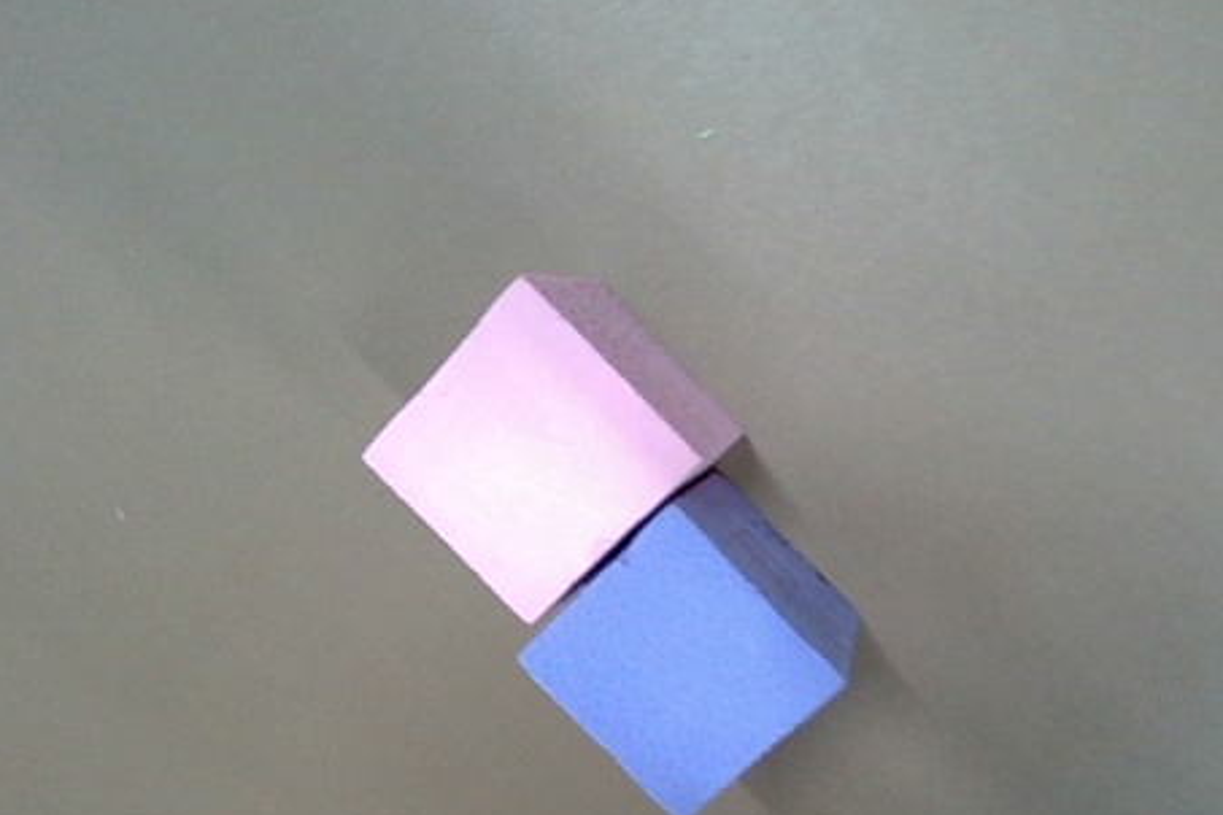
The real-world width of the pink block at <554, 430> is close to 7.7 centimeters.
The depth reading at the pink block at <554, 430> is 24.6 centimeters.
